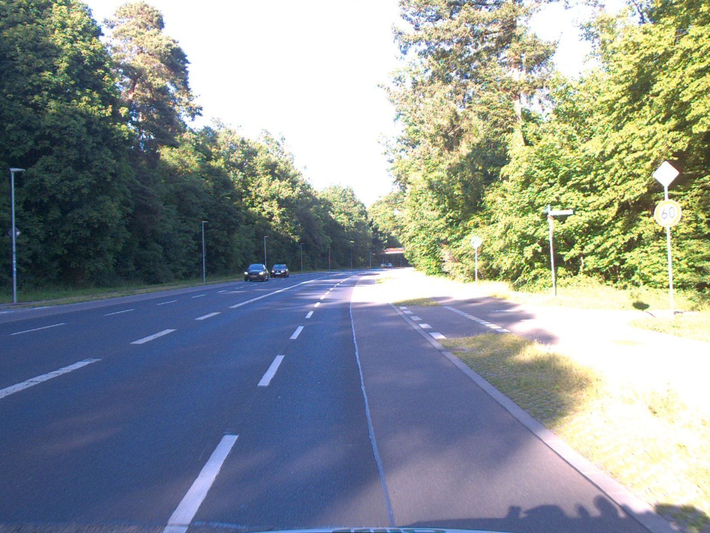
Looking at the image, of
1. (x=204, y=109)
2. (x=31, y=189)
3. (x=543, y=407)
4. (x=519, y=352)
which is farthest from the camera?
(x=204, y=109)

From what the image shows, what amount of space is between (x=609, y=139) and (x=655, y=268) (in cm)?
514

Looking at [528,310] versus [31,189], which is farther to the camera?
[31,189]

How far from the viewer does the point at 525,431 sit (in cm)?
683

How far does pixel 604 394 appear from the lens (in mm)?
8421

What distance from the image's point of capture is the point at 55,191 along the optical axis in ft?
118

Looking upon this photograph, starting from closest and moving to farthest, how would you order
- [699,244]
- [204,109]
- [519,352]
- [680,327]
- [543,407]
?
1. [543,407]
2. [519,352]
3. [680,327]
4. [699,244]
5. [204,109]

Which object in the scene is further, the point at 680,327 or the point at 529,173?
the point at 529,173

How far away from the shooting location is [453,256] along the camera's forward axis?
5618 centimetres

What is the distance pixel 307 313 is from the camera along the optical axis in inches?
890

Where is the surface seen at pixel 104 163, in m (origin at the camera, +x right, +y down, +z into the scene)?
(-13.47, -5.25, 38.34)

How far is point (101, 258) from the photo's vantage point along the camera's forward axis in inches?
1608

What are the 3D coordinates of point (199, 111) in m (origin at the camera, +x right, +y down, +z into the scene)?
(-15.45, -14.69, 71.07)

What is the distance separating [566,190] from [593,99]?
442 centimetres

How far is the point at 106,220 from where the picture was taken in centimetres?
3875

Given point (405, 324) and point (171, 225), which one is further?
point (171, 225)

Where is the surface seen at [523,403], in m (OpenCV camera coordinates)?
(1.93, 1.50, 8.22)

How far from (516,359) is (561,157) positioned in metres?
18.1

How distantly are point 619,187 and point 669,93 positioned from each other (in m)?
3.42

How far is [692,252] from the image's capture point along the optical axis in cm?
2761

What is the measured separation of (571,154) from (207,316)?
15.6 m

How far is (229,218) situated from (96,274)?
29.0 m

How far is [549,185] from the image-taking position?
99.7ft
